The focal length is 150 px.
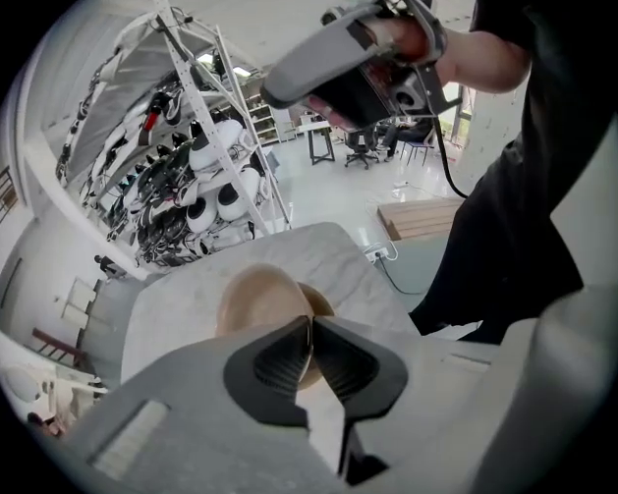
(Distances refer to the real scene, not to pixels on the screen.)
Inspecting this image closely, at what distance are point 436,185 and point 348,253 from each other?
9.370ft

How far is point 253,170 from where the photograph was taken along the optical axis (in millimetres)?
989

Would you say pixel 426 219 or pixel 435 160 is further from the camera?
pixel 435 160

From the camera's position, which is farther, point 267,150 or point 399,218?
point 267,150

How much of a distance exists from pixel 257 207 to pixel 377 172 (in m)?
2.345

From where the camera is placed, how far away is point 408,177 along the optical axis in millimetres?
2137

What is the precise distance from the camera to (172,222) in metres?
1.002

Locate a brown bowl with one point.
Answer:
(254, 298)

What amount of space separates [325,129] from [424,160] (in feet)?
7.290

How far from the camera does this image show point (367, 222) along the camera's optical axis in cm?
169.7

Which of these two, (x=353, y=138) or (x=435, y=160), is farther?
(x=435, y=160)

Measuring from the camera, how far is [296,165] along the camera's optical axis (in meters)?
3.051

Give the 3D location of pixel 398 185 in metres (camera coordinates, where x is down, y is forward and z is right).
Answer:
(-0.981, 2.041, 1.422)

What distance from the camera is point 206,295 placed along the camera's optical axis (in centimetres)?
25.3

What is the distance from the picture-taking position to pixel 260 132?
4.548 m

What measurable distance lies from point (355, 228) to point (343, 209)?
1.206 feet

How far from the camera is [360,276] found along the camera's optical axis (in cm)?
21.7

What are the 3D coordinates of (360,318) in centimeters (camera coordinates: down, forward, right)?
(9.5, 18.0, 6.7)
